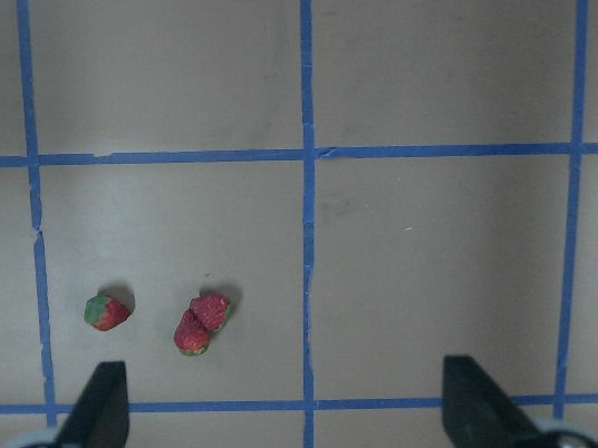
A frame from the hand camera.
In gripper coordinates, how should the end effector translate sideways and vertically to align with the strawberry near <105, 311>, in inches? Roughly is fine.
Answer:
left: 5; down: 3
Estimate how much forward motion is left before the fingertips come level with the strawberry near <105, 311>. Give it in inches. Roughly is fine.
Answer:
11
